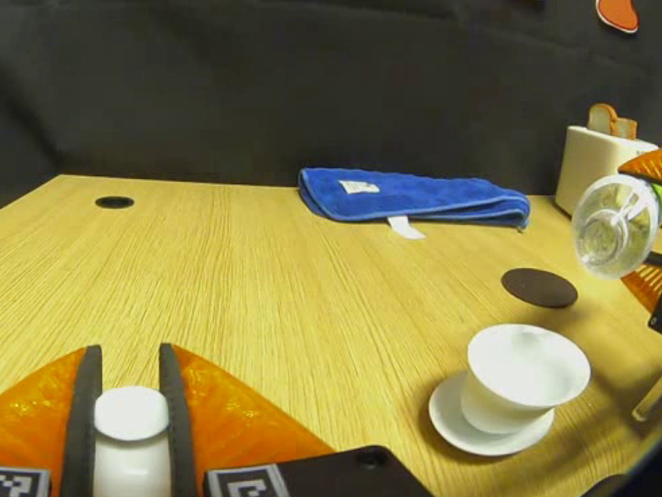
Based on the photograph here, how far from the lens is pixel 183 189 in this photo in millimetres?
659

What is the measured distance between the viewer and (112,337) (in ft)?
0.894

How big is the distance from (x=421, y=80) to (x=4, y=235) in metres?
0.670

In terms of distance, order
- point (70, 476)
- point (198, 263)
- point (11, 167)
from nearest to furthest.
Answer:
point (70, 476) → point (198, 263) → point (11, 167)

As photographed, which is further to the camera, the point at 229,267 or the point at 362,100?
the point at 362,100

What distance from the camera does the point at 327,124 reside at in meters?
0.686

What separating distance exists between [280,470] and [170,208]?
54.9cm

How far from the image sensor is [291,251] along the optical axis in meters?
0.499

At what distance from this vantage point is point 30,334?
0.241 metres

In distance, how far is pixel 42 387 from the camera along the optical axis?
0.332 ft

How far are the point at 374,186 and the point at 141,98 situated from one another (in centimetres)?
40.9

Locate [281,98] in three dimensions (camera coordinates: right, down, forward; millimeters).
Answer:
(-67, -266, 649)

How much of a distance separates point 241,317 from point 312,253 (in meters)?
0.173

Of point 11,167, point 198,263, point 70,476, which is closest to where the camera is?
point 70,476

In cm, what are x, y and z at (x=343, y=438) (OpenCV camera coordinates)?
(2.0, 12.2, 23.2)

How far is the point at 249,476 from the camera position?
0.080 metres

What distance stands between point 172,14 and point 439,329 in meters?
0.597

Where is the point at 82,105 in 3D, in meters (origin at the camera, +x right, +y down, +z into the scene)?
(-0.379, -0.255, 0.556)

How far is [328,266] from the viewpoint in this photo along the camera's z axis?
0.474 metres

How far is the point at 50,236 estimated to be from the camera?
0.409 metres

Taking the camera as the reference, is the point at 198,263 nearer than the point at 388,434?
No

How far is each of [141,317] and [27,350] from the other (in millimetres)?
98

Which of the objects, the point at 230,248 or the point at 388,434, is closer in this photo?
the point at 388,434
